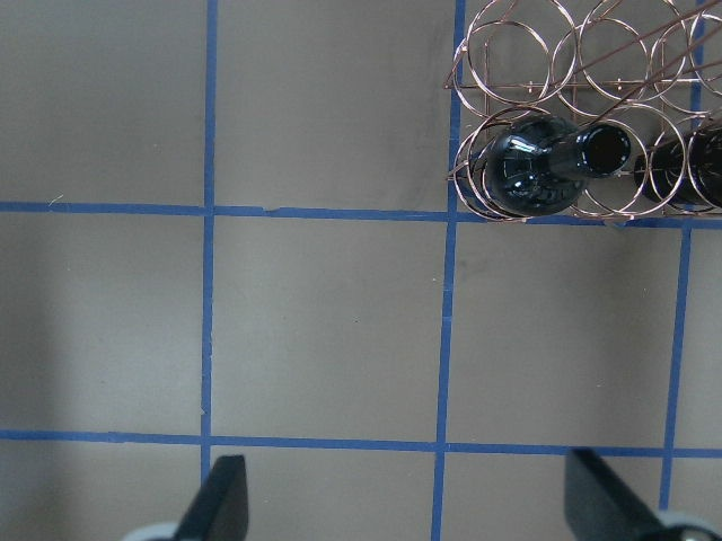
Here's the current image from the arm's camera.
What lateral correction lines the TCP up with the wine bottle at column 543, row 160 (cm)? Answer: right by 10.3
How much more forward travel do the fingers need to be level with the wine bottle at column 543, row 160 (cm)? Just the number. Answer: 18.6
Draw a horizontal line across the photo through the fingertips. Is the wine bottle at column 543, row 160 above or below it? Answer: above
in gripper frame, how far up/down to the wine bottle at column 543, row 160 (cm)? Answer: up by 11.3
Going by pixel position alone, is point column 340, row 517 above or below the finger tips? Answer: below
